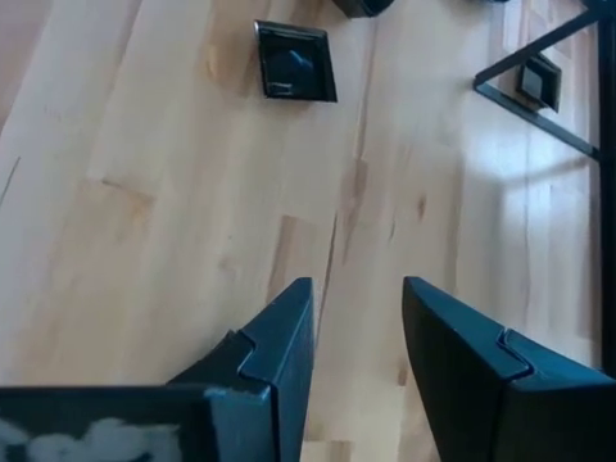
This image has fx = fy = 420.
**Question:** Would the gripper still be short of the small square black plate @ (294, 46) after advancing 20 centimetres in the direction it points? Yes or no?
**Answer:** Yes

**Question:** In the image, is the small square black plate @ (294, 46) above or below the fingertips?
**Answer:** Above

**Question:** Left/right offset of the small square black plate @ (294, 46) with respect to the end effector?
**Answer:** Left 0.037 metres

